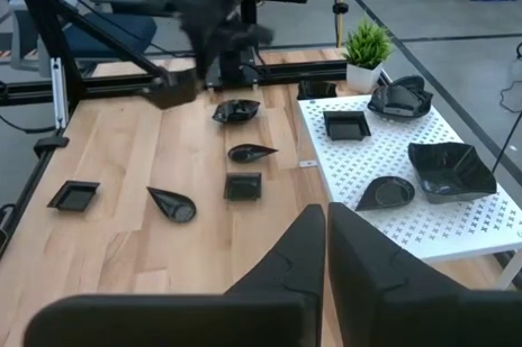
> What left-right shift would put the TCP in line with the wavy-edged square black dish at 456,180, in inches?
7 inches right
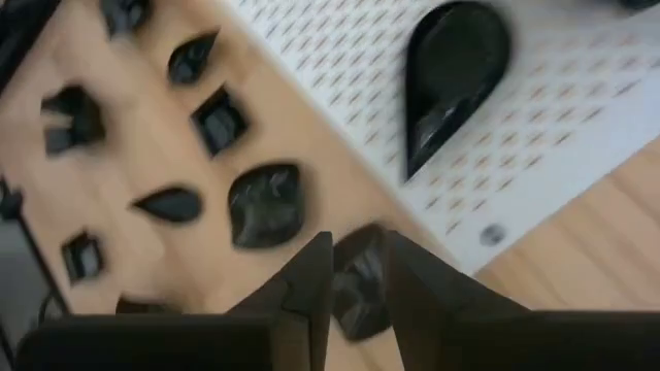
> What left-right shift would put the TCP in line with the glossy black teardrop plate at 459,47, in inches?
2 inches right
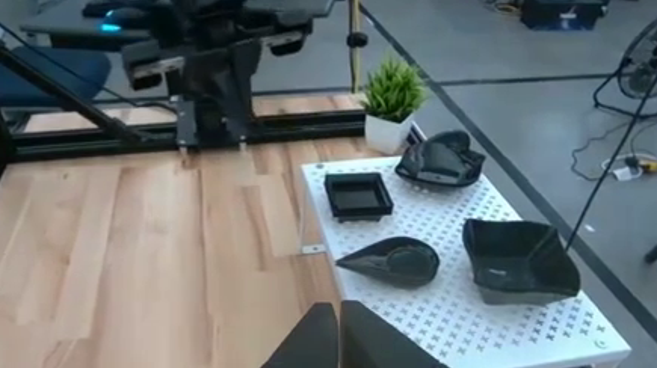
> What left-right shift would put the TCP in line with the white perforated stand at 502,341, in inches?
6 inches right
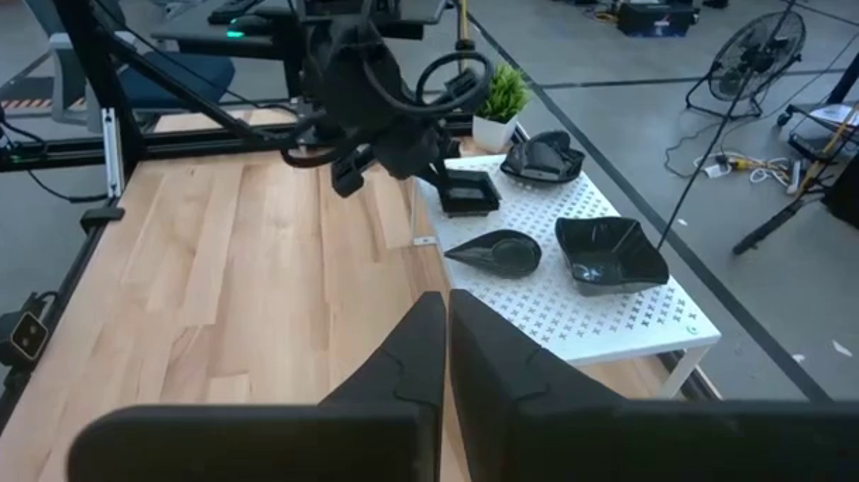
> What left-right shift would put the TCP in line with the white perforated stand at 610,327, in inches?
7 inches right
